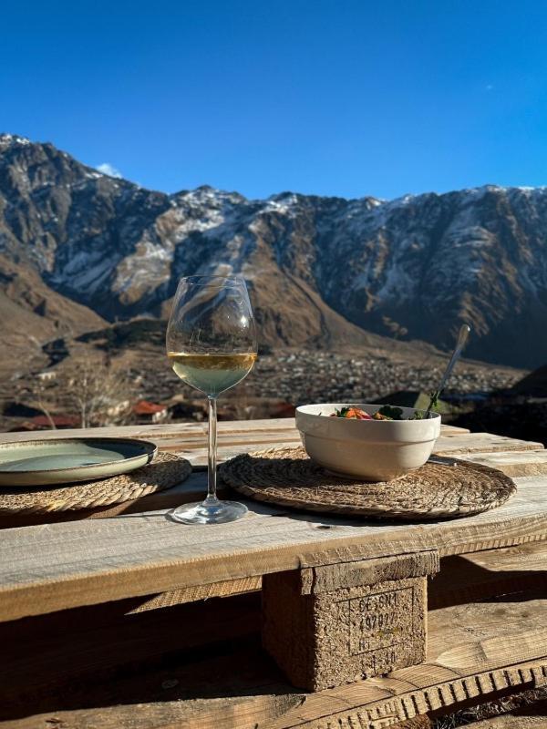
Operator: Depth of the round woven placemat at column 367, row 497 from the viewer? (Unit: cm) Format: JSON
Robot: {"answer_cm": 79.8}
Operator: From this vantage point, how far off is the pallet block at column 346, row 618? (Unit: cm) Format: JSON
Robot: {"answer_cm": 75.6}
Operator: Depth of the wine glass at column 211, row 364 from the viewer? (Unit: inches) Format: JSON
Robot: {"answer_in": 30.9}
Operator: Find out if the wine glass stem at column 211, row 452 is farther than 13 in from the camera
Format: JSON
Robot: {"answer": true}
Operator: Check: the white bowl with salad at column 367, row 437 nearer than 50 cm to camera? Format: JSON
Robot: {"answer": false}
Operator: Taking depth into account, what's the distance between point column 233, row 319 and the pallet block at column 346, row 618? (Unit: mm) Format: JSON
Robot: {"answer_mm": 294}
